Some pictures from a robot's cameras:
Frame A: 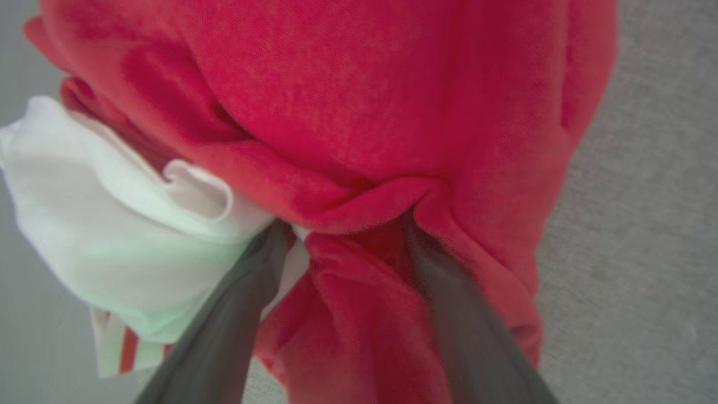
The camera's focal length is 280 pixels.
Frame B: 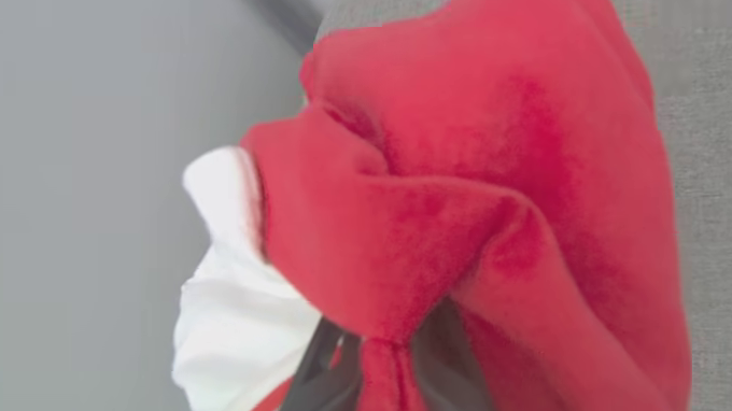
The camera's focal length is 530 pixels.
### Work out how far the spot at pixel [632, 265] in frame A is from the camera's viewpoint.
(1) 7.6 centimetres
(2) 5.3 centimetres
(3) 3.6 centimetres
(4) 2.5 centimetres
1

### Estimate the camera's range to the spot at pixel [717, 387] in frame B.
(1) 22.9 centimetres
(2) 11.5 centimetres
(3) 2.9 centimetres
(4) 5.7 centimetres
1

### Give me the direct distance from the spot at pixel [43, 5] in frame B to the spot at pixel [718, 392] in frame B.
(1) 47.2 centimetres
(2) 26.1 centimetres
1

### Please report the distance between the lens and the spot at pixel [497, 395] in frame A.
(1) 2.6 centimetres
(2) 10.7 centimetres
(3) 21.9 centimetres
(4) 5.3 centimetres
4

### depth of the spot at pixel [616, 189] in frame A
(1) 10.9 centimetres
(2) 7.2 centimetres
2

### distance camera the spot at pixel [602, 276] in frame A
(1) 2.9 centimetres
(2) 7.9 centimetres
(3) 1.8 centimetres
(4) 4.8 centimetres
2

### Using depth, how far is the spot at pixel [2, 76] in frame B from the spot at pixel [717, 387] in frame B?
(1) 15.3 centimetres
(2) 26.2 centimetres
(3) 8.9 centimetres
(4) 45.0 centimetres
4

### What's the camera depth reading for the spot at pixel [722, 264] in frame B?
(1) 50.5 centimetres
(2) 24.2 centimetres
2

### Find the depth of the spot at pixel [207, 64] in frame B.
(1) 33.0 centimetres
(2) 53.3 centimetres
2

